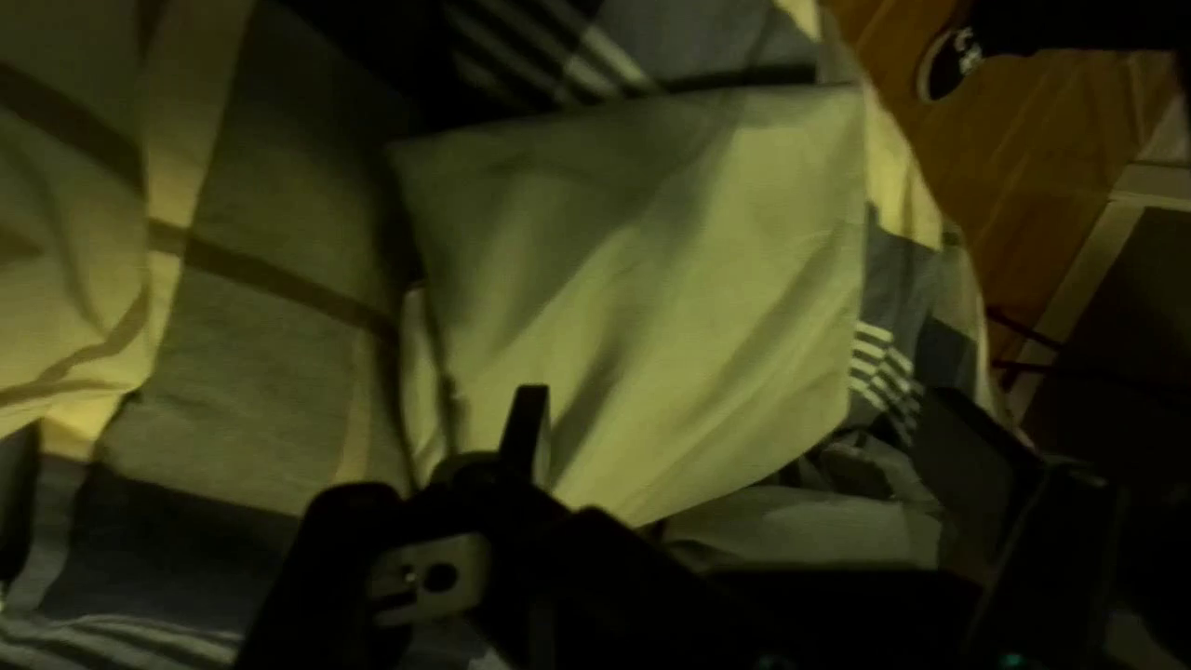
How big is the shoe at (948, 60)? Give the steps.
Physical size ~ 16.4 cm
Edges: (917, 93), (973, 34)
Apparent size = sqrt((973 - 917)**2 + (93 - 34)**2) = 81 px
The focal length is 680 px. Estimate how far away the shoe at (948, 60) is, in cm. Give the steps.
Depth = focal length * physical size / apparent size = 680 * 16.4 / 81 = 137.7 cm
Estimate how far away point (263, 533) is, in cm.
22.9
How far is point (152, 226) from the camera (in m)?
0.19
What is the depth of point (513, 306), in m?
0.19
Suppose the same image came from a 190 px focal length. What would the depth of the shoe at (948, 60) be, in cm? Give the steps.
Depth = focal length * physical size / apparent size = 190 * 16.4 / 81 = 38.5 cm
